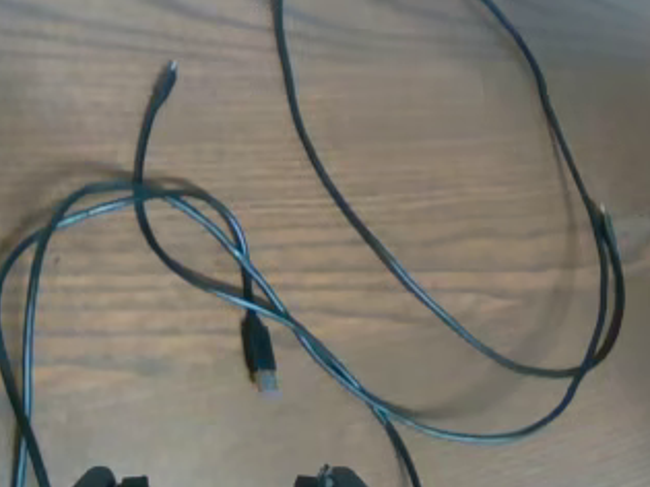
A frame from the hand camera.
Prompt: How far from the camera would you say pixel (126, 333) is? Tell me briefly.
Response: Its depth is about 13.9 in.

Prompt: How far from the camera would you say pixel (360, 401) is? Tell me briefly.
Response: Its depth is about 16.4 in.

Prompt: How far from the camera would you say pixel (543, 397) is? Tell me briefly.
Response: Its depth is about 19.4 in.

